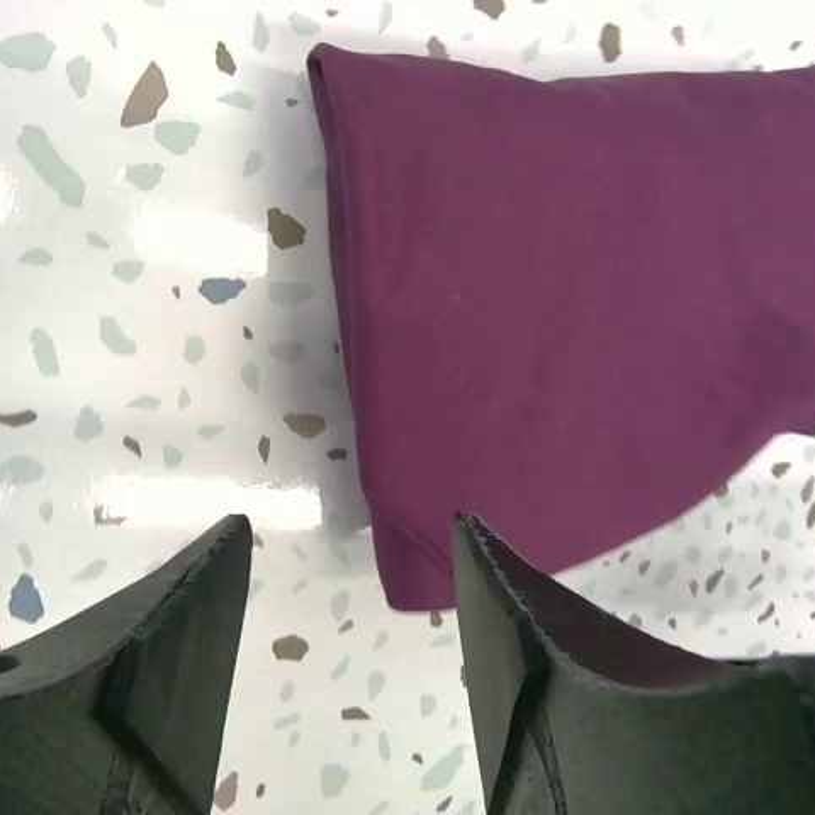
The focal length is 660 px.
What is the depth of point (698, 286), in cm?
31.6
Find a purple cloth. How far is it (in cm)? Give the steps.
Location: (603, 279)
Edge pixels: (583, 78), (638, 535)
Span in pixels = sqrt((638 - 583)**2 + (535 - 78)**2) = 460 px
Actual span ~ 20.9 cm
Distance = focal length * actual span / span in pixels = 660 * 20.9 / 460 = 30.0 cm
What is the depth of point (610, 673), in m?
0.065
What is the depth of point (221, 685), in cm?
12.2
